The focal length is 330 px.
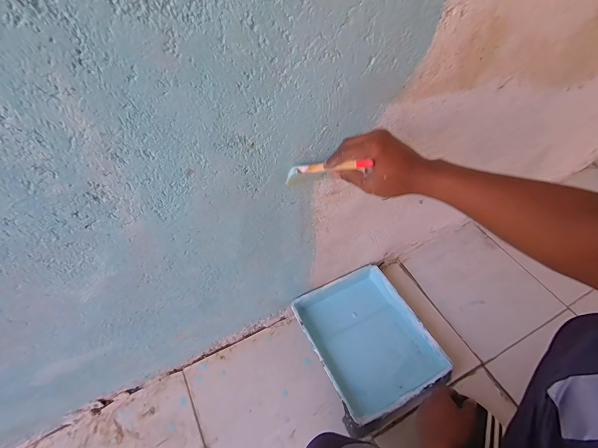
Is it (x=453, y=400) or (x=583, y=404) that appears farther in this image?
(x=453, y=400)

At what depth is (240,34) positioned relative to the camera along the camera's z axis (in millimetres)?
376

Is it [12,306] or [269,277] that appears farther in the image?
[269,277]

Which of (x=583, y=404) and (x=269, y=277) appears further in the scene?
(x=269, y=277)

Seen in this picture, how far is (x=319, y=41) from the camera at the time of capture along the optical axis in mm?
425

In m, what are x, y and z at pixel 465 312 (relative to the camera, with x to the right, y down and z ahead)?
(0.494, 0.263, 0.974)

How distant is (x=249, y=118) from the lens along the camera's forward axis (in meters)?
0.456

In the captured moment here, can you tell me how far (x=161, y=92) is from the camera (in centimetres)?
37.8

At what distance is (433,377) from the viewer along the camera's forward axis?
782 mm

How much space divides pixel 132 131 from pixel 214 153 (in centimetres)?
10.9

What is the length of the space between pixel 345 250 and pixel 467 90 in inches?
17.89

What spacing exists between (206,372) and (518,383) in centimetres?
80.3

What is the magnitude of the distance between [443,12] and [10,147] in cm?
58.2

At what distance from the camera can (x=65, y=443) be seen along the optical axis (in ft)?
2.522

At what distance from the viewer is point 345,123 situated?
0.547 m

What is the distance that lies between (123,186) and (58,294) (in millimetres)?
230

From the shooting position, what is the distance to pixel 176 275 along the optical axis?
2.020ft

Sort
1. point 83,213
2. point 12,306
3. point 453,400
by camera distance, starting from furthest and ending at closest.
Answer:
point 453,400, point 12,306, point 83,213

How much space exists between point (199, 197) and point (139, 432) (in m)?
0.636

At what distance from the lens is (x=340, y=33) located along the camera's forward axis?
0.431 meters

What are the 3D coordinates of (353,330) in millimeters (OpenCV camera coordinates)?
(150, 295, 909)

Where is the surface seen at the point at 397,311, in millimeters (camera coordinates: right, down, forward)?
(275, 244, 916)

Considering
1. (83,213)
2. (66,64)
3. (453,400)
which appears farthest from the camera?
(453,400)
